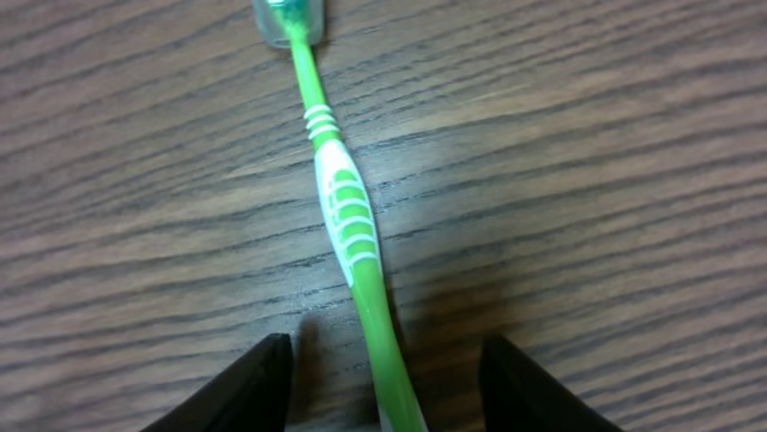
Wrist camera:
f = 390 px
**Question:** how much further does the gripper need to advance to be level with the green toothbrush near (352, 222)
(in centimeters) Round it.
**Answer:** ~2 centimeters.

